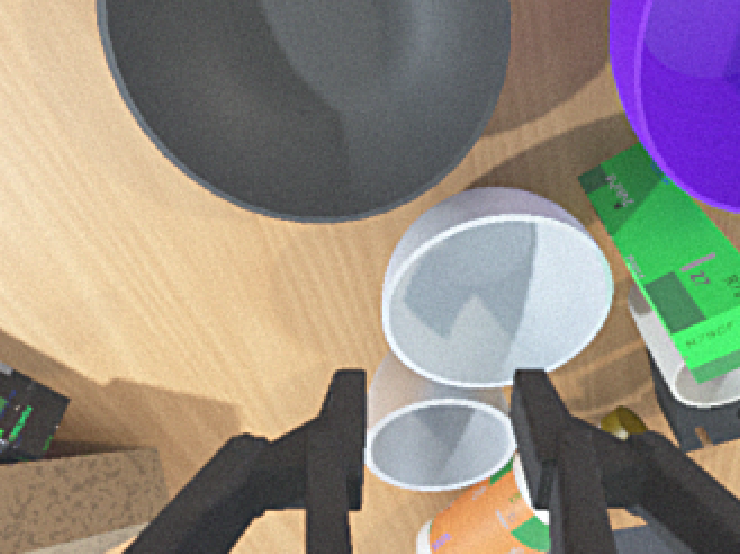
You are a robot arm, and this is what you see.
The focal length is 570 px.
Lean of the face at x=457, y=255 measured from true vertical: 90°
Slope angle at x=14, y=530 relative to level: 90°
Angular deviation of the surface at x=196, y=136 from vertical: 29°
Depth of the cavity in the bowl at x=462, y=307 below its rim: 2.0 inches
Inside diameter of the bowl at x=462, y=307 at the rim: 3.7 inches
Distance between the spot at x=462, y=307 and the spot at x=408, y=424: 3.6 inches
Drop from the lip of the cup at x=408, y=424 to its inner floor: 2.1 inches
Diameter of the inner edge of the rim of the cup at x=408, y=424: 2.9 inches
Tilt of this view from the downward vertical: 39°
